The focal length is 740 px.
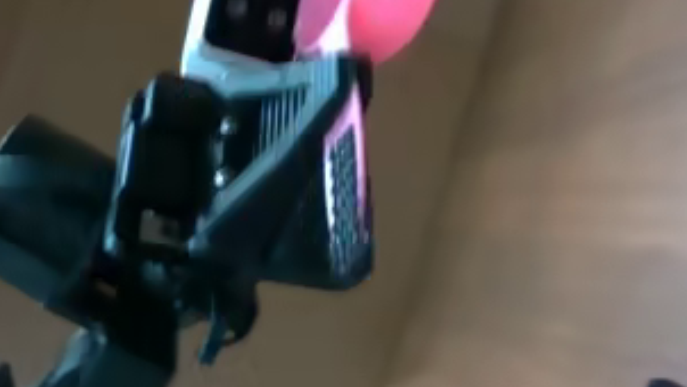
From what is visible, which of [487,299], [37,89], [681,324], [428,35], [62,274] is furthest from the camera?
[428,35]

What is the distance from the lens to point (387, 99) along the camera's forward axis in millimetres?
1019

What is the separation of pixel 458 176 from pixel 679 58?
1.365ft

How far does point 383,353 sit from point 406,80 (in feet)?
1.229

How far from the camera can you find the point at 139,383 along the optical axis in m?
0.332

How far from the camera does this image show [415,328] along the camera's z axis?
0.988 m

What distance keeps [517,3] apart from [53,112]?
2.075 feet

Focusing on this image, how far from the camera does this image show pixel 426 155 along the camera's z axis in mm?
1031

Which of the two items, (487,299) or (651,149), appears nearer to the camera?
(651,149)

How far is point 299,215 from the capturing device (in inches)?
9.65

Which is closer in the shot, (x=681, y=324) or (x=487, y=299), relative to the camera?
(x=681, y=324)

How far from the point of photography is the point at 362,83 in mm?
216

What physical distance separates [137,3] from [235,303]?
72.9cm

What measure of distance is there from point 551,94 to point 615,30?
0.109 meters

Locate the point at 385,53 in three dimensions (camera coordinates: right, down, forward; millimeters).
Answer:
(14, -46, 238)

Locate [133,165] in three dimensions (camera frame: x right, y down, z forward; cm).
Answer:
(-7.7, -1.1, 26.9)

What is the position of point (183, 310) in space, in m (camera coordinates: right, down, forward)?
(-0.072, 0.052, 0.335)

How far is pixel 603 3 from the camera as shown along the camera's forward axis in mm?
778

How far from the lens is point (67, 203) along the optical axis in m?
0.325

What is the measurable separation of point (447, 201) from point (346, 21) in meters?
0.806

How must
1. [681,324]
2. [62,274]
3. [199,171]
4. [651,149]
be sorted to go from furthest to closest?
[651,149] → [681,324] → [62,274] → [199,171]

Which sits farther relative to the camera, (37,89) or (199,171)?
(37,89)

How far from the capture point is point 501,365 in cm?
75.3
